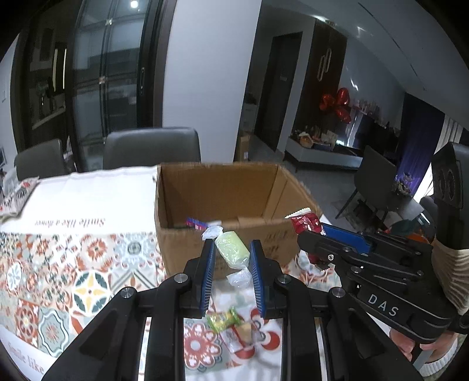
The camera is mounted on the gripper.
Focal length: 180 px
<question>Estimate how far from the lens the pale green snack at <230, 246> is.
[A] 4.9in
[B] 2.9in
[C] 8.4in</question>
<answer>A</answer>
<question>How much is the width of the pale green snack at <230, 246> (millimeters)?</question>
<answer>17mm</answer>
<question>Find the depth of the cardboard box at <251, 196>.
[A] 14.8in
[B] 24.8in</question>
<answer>A</answer>
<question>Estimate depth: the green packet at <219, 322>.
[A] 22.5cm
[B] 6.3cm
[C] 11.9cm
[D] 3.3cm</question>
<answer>A</answer>
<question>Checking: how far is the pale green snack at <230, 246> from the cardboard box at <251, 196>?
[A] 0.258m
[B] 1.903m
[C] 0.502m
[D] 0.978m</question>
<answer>A</answer>
